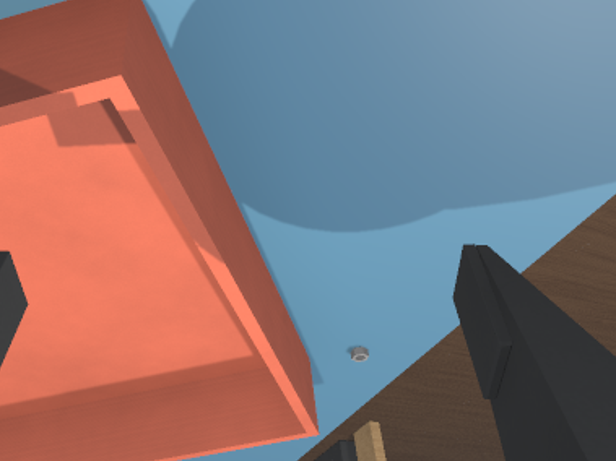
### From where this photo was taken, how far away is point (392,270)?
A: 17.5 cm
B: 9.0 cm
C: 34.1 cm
C

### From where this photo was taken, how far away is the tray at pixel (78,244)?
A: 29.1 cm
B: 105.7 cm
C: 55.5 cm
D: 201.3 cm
A

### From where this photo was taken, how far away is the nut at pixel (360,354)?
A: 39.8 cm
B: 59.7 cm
A

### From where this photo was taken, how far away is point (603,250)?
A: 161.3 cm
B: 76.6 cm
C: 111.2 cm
A

